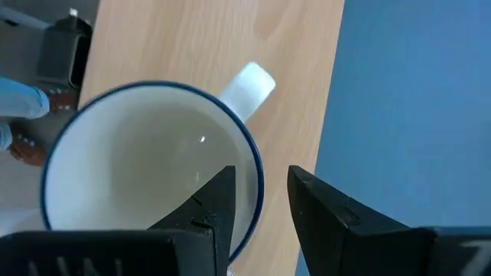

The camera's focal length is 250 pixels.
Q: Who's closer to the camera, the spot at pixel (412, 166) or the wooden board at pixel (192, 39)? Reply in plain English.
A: That would be the wooden board at pixel (192, 39).
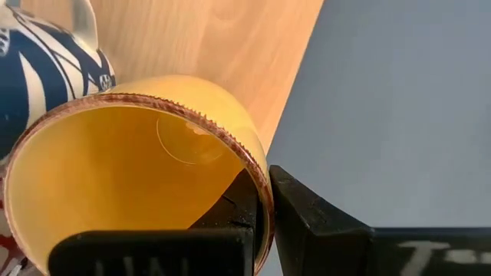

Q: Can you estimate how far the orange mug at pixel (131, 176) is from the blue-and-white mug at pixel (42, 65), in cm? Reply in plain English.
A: About 6.6 cm apart.
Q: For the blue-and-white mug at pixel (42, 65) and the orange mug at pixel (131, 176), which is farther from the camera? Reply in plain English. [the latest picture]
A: The orange mug, by depth.
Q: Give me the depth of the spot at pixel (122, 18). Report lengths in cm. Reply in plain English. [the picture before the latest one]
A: The camera is 19.9 cm from the spot at pixel (122, 18).
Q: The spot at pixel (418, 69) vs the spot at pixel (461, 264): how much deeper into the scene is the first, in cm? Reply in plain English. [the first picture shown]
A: 23.6 cm more distance.
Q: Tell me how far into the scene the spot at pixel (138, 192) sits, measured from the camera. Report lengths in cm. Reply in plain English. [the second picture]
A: Maybe 13.4 cm.
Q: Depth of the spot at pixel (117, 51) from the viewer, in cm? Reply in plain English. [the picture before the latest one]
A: About 19.7 cm from the camera.
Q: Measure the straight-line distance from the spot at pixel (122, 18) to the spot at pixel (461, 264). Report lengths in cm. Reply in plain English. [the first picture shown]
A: Straight line: 23.8 cm.
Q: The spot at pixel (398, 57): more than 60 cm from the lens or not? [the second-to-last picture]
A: No.
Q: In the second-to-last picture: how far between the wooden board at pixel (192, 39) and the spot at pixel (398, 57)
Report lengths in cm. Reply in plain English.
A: About 22.4 cm.
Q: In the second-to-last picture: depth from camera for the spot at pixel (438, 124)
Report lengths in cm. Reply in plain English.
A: 27.2 cm.
